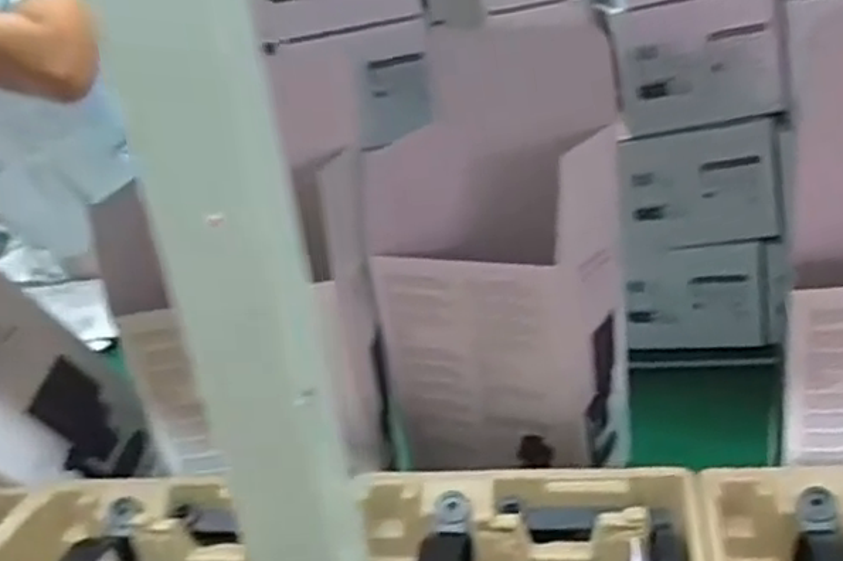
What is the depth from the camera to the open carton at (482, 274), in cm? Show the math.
Edges: (485, 27), (502, 467)
Real size across the view ≈ 34.6 cm
Size in pixels = √((502 − 485)² + (467 − 27)²) = 440 px
Focal length ≈ 870 px
Distance = focal length × real size ÷ size in pixels = 870 × 34.6 ÷ 440 = 68.4 cm
